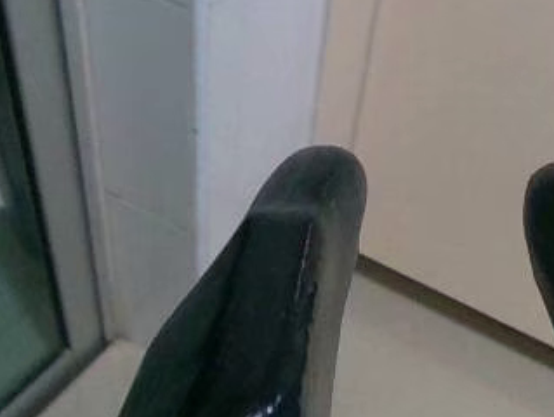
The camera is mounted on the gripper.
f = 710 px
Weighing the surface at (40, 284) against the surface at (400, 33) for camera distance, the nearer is the surface at (400, 33).
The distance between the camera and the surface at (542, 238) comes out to 0.093 metres.
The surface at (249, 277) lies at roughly 0.070 metres from the camera.
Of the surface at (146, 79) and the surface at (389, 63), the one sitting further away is the surface at (389, 63).
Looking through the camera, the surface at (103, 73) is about 0.721 metres away.
